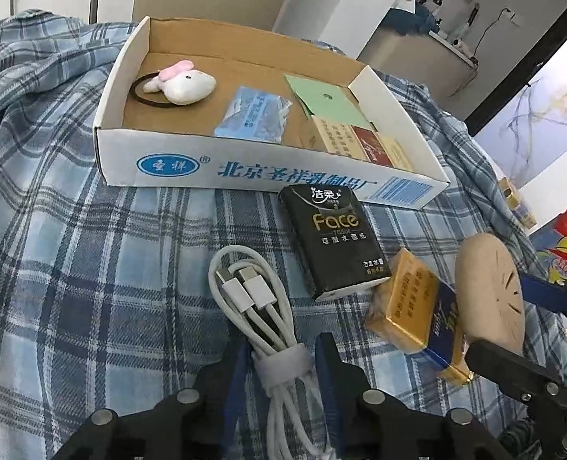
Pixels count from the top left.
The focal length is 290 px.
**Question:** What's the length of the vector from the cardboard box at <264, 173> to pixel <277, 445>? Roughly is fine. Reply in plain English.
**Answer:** Close to 13cm.

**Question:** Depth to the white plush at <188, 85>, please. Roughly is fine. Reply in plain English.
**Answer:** It's roughly 18cm from the lens.

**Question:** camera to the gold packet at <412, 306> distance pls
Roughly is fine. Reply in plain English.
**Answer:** Close to 15cm.

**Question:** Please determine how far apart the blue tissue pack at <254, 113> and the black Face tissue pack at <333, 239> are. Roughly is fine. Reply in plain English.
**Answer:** It comes to 9cm.

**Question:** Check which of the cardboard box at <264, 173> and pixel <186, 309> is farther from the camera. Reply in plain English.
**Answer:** The cardboard box at <264, 173> sits farther back.

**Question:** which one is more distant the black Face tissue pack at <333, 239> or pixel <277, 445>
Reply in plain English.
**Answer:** The black Face tissue pack at <333, 239>.

